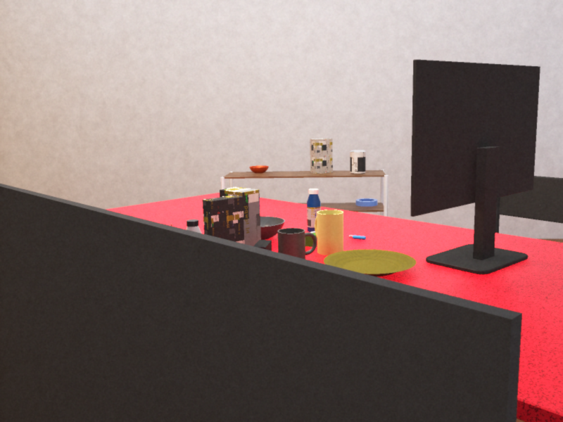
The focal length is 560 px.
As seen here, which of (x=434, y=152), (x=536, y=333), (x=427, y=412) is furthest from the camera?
(x=434, y=152)

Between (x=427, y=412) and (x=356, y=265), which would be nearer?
(x=427, y=412)

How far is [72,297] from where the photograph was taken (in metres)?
1.18

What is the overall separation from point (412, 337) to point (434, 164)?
744 millimetres

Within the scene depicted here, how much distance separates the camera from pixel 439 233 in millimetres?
1697

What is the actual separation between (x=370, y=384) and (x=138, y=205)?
1.87m

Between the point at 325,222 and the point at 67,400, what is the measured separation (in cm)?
74.8

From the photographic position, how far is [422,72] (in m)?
1.16

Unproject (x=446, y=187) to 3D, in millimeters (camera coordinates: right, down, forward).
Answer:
(373, -53, 1268)

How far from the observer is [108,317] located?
1064mm

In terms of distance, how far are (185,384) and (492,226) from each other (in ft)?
2.80

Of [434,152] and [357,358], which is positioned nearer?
[357,358]

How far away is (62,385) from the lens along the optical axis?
1.30 meters

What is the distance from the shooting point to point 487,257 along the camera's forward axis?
136.9 cm

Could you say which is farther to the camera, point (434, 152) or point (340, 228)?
point (340, 228)

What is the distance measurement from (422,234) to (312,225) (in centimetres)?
33.3

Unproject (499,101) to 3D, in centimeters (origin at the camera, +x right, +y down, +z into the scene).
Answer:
(53.0, -26.6, 136.6)

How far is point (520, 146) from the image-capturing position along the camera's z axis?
4.786 feet

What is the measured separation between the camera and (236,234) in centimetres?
137.5

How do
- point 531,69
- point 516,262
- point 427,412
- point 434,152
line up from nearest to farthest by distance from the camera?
1. point 427,412
2. point 434,152
3. point 516,262
4. point 531,69

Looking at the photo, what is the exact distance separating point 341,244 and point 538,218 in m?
1.31

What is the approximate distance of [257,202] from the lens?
1478 millimetres

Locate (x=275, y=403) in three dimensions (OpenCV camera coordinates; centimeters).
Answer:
(-0.8, 24.8, 72.3)
